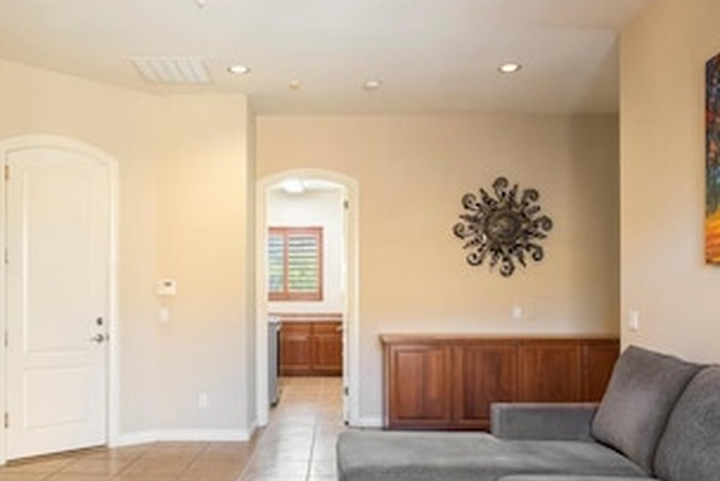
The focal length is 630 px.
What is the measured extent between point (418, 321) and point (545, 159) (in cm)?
189

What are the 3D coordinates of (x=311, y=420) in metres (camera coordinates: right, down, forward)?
(-0.49, 1.74, 5.89)

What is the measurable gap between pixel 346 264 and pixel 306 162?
103cm

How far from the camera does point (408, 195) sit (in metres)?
5.98

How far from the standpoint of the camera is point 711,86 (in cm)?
302

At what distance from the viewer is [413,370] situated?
5325 mm

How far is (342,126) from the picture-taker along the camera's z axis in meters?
5.98

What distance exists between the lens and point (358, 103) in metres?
5.54

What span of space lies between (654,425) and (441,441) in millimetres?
911

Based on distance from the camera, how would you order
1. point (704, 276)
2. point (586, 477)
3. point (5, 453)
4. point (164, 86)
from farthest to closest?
point (164, 86)
point (5, 453)
point (704, 276)
point (586, 477)

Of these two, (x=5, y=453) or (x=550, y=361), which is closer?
(x=5, y=453)

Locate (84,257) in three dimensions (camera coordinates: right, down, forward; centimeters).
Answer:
(-209, 13, 458)

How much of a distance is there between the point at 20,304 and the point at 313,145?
2906 mm

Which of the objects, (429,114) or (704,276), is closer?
(704,276)

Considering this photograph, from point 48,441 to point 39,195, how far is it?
1.78 m

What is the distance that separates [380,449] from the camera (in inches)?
111

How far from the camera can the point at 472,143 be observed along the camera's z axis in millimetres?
6032

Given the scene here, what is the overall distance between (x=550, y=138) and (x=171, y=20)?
12.2 ft

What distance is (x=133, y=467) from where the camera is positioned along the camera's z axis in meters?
4.05

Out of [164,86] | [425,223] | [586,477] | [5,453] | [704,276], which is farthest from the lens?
[425,223]

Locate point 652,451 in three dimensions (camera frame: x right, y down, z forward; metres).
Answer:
(1.18, 0.87, 2.63)

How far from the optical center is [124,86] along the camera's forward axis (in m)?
4.82
